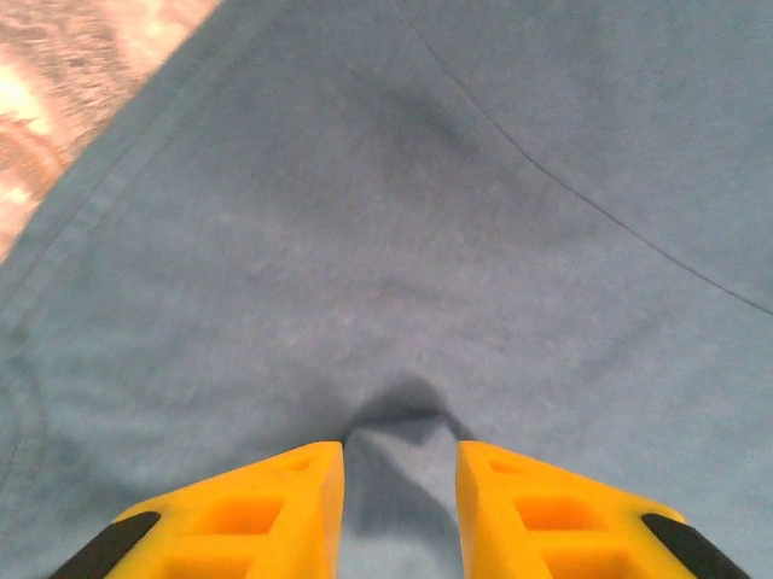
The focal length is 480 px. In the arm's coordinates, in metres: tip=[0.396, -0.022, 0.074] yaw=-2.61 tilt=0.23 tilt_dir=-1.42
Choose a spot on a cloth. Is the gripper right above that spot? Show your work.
Cloth: pixel (484, 216)
Spot straight below the gripper: (383, 360)
Error right in the image ≈ 0.029 m
Error up in the image ≈ 0.044 m
Image right, in the arm's axes = (cos(yaw), sin(yaw)) = (cos(-2.61), sin(-2.61)) = (-0.862, -0.507)
Image up, in the arm's axes = (-sin(yaw), cos(yaw)) = (0.507, -0.862)
Move = error right × image right + error up × image up = 0.029 × (-0.862, -0.507) + 0.044 × (0.507, -0.862) = (-0.003, -0.053) m
New position = tip + move = (0.396, -0.022) + (-0.003, -0.053) = (0.393, -0.075) m
Distance to move = √((-0.003)² + (-0.053)²) = 0.053 m
Lined up (within 0.02 m)? 0.053 ≥ 0.02, so no
